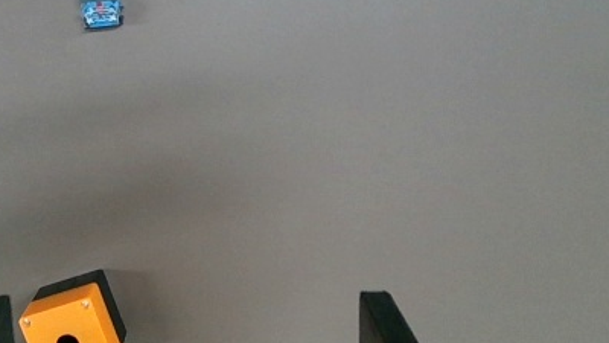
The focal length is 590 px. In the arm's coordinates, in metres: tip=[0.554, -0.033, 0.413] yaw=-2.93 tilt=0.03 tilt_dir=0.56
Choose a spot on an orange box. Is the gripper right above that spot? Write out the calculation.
Orange box: at (75, 331)
Where the gripper would land: (221, 96)
Gap right in the image ≈ -0.141 m
Gap up in the image ≈ -0.215 m
Image right, in the arm's axes = (cos(yaw), sin(yaw)) = (cos(-2.93), sin(-2.93)) = (-0.978, -0.210)
Image up, in the arm's axes = (-sin(yaw), cos(yaw)) = (0.210, -0.978)
Move = gap right × image right + gap up × image up = -0.141 × (-0.978, -0.210) + (-0.215) × (0.210, -0.978) = (0.093, 0.240) m
Goal = tip + move = (0.554, -0.033) + (0.093, 0.240) = (0.647, 0.207) m
Length of the move = √(0.093² + 0.240²) = 0.257 m
Lined up (within 0.02 m)? 0.257 ≥ 0.02, so no
